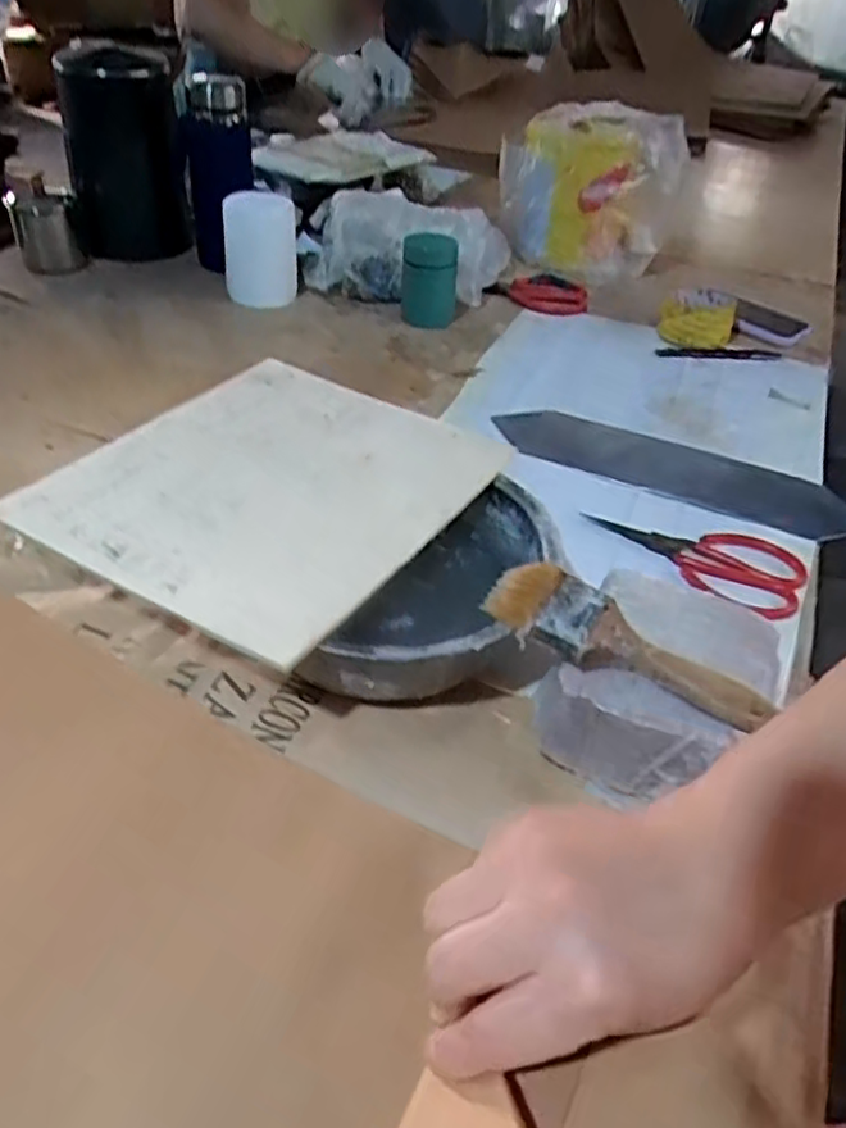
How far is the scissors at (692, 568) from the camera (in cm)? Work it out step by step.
Edge pixels: (583, 514), (798, 610)
Actual size across the view: about 18.9 cm
Apparent size = sqrt((798 - 583)^2 + (610 - 514)^2) = 235 px
Focal length: about 830 px
Distance = focal length * actual size / apparent size = 830 * 18.9 / 235 = 66.8 cm
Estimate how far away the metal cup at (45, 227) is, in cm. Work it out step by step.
Edge pixels: (45, 191), (45, 275)
Actual size across the view: about 10.4 cm
Apparent size = 275 - 191 = 84 px
Distance = focal length * actual size / apparent size = 830 * 10.4 / 84 = 102.8 cm
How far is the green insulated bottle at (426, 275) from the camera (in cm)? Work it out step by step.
Edge pixels: (431, 232), (427, 329)
Actual size across the view: about 11.4 cm
Apparent size = sqrt((431 - 427)^2 + (329 - 232)^2) = 97 px
Distance = focal length * actual size / apparent size = 830 * 11.4 / 97 = 97.5 cm
